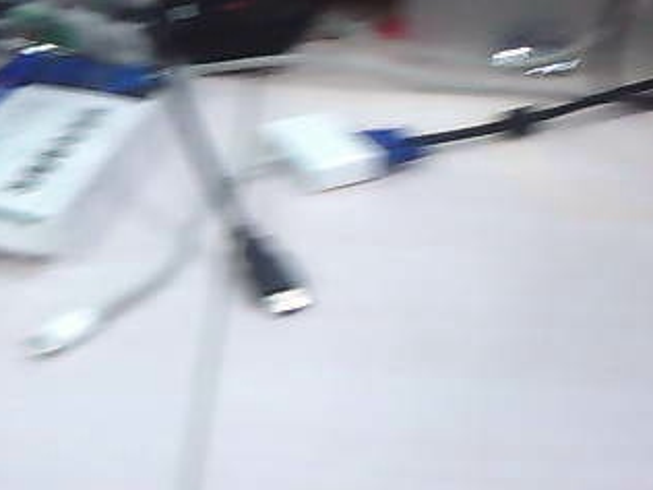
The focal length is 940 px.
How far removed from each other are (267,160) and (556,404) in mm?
216

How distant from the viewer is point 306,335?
1.245 feet

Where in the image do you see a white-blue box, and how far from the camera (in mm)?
(7,164), 435 mm

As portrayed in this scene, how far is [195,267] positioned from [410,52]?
29.7cm

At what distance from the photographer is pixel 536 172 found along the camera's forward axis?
51.9cm

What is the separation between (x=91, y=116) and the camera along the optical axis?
1.596 ft

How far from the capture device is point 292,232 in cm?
44.7

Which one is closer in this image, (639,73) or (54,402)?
(54,402)

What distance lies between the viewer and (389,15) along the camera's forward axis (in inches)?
27.06

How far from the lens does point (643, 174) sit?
52.6 centimetres

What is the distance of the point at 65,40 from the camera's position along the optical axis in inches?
23.28

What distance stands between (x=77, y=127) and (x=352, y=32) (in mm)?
262

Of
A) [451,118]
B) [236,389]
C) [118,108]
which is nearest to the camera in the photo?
[236,389]

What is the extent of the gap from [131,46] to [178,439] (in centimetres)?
34.1

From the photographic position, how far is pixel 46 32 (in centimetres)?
59.6

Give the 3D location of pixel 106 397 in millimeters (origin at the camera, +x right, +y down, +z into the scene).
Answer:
(-80, 56, 338)

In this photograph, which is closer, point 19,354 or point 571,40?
point 19,354

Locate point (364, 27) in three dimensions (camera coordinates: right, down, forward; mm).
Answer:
(27, -155, 677)
